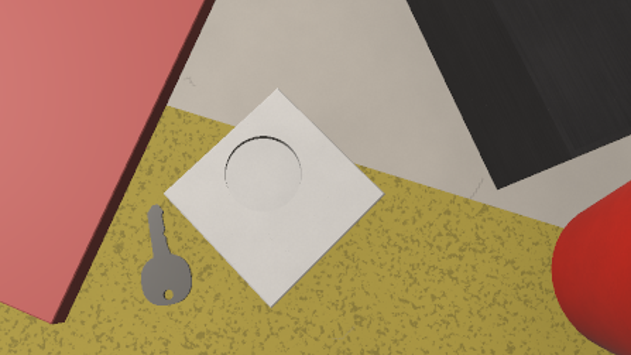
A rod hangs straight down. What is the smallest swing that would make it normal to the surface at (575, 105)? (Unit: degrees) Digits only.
0

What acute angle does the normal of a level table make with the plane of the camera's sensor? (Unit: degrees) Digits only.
79

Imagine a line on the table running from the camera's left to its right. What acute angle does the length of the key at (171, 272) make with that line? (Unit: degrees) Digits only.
78

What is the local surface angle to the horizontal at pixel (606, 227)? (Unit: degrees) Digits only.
81

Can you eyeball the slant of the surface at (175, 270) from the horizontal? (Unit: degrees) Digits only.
0

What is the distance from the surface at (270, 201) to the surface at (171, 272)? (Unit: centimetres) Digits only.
5

